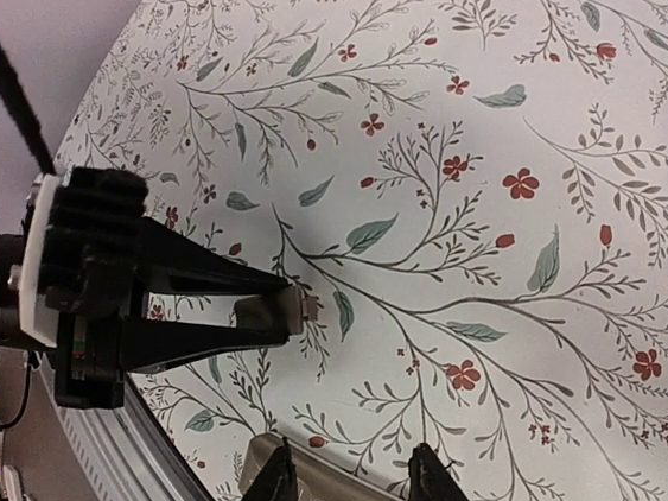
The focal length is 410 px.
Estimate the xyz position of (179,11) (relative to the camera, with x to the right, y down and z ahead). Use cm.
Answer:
(-17.8, -27.2, 38.5)

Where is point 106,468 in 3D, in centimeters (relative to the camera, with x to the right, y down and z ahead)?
(-22.1, 20.9, 31.0)

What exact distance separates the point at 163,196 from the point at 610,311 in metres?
0.324

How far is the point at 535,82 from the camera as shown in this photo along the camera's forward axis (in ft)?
0.601

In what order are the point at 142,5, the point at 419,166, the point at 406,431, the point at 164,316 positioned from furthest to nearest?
1. the point at 142,5
2. the point at 164,316
3. the point at 419,166
4. the point at 406,431

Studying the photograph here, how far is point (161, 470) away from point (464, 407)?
24.3cm

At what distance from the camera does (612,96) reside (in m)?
0.161

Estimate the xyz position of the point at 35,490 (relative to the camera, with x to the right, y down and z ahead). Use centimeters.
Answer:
(-44.2, 34.9, 40.8)

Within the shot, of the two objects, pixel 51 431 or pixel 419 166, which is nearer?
pixel 419 166

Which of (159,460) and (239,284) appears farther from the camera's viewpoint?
(159,460)

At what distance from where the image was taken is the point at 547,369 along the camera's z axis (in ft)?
0.525

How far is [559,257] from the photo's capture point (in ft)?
0.545

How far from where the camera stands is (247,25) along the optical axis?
0.311 m

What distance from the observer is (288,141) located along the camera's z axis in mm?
258

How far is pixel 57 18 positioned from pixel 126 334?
561 mm

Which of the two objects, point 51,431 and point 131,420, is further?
point 51,431

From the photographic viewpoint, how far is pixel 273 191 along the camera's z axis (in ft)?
0.842

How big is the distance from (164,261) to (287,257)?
92 millimetres

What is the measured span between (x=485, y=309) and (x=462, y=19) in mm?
171

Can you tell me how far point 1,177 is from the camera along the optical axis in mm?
482

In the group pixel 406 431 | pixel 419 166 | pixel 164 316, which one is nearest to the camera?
pixel 406 431

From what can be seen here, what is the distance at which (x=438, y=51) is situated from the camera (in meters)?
0.215
